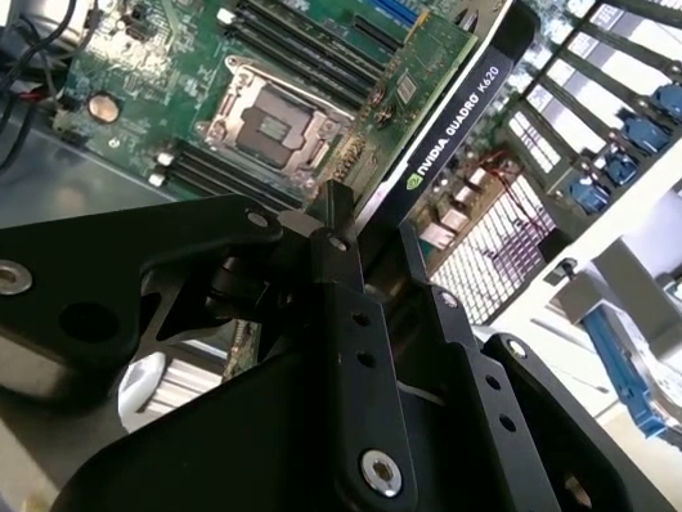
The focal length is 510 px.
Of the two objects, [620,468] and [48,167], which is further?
[48,167]

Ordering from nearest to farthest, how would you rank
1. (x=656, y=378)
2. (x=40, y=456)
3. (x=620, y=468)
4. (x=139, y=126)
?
(x=40, y=456), (x=620, y=468), (x=139, y=126), (x=656, y=378)

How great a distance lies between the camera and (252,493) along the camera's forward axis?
0.204ft

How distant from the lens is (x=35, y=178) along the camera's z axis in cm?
33.7

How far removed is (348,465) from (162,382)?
1.822 ft

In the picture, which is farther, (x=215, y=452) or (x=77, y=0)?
(x=77, y=0)

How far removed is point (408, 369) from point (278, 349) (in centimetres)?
2.8

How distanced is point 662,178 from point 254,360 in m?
0.220

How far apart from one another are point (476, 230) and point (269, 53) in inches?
7.64

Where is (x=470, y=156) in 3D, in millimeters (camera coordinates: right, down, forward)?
(98, -76, 382)

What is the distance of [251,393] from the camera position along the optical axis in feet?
0.248

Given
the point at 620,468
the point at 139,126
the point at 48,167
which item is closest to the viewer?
the point at 620,468

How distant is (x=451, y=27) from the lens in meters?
0.127

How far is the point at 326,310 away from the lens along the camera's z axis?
0.296 feet

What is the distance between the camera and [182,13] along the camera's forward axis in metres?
0.332

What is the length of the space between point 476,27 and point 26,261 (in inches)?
4.23

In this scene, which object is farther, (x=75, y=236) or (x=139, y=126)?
(x=139, y=126)

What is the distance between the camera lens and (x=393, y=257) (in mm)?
136

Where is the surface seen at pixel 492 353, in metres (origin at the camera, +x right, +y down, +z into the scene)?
(0.033, 0.021, 0.113)

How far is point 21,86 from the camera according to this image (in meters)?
0.364

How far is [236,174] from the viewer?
39.7 centimetres

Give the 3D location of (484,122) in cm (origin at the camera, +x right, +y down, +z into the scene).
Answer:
(10.7, -9.9, 37.4)

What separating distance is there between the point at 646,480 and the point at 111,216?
0.331ft
